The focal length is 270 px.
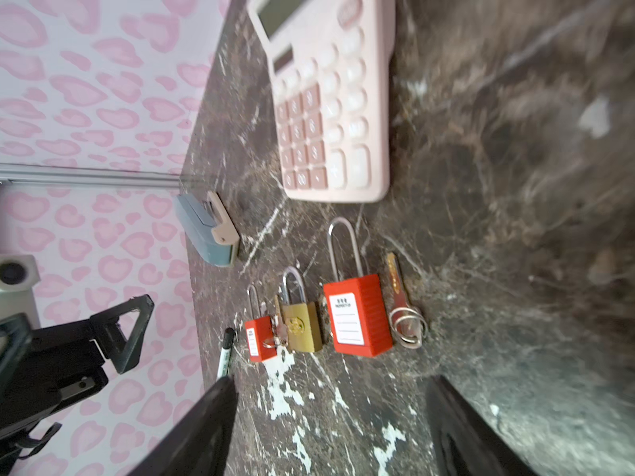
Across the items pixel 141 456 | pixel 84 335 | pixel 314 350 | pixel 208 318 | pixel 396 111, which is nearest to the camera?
pixel 396 111

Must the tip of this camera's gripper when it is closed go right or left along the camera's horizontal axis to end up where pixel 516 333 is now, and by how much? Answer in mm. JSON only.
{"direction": "right", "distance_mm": 83}

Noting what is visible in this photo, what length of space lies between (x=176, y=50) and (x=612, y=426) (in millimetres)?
619

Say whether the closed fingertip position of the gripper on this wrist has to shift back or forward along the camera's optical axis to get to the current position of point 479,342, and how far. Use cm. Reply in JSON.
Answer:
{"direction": "forward", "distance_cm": 3.1}

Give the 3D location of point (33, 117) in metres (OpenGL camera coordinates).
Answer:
(-0.544, 0.218, -0.539)

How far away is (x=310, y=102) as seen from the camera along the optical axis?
0.186m

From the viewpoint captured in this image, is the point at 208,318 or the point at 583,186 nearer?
the point at 583,186

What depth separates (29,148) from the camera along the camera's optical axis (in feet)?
2.015

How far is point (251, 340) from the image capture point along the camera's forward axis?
32.8cm

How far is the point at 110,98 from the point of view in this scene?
0.530 metres

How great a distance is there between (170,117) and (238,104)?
33.2cm

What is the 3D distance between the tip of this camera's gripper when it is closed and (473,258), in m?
0.088

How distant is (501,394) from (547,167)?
9.5 cm

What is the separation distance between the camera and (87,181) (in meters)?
0.721

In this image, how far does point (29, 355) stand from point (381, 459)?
29.7 centimetres

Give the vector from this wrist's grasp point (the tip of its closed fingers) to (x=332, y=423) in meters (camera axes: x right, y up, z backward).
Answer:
(0.011, -0.100, -0.137)

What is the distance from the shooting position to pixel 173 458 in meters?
0.063

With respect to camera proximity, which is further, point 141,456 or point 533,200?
point 141,456

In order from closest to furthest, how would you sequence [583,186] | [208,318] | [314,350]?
1. [583,186]
2. [314,350]
3. [208,318]

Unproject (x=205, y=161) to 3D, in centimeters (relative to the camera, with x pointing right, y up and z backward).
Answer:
(-21.4, 13.8, -52.6)

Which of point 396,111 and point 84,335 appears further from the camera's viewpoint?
point 84,335

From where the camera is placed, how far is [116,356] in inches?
10.95

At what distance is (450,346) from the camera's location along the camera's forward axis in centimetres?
13.7

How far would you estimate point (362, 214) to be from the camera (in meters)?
0.184

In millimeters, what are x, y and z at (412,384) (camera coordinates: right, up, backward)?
(58, -84, -159)

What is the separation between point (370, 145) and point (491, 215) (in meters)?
0.071

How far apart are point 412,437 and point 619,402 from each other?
0.107 meters
